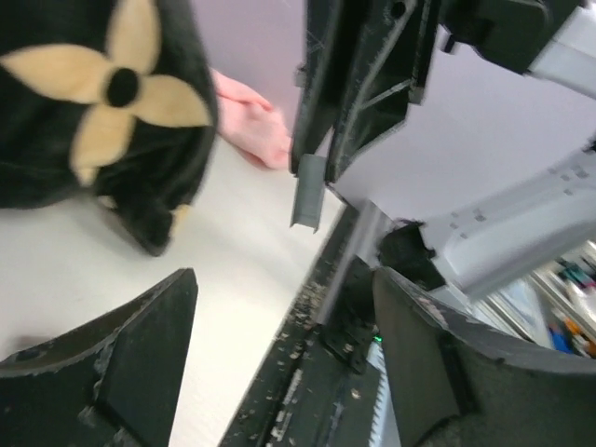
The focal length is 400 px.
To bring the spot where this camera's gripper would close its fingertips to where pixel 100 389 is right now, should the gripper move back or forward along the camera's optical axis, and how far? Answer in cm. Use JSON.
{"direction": "back", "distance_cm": 7.6}

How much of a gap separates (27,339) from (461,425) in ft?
1.06

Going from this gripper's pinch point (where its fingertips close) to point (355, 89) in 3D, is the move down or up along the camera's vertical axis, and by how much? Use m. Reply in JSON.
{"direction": "up", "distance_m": 0.078}

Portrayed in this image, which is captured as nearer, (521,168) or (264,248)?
(264,248)

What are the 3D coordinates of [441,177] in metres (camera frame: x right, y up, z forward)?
(0.270, 0.087, 0.761)

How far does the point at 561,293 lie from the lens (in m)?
1.25

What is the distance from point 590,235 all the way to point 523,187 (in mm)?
85

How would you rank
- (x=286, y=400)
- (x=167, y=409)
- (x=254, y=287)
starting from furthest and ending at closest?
(x=254, y=287)
(x=286, y=400)
(x=167, y=409)

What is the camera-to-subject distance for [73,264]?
13.79 inches

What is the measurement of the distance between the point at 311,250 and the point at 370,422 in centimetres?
24.2

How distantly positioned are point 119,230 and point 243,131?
0.29m

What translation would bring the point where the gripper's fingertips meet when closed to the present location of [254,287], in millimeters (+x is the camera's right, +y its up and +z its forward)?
(-47, -57, 330)

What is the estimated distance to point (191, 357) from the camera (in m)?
0.37

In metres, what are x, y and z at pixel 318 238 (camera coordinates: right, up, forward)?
(0.032, -0.024, 0.633)

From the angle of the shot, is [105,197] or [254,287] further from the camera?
[254,287]

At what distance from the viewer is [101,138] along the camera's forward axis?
0.33 m

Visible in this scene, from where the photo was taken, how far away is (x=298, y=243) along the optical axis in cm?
59.0

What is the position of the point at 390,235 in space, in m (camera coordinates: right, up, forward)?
(0.117, -0.015, 0.515)

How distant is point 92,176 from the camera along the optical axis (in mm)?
346

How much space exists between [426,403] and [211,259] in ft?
1.27

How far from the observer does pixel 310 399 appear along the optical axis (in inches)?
16.92

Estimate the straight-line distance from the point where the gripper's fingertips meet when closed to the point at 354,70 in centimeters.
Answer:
9.7

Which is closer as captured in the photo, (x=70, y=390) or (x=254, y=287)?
(x=70, y=390)

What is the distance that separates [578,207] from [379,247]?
0.22m

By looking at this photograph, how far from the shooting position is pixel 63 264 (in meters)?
0.34

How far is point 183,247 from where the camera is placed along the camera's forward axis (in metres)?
0.45

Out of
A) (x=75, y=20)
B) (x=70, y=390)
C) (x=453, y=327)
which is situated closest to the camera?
(x=70, y=390)
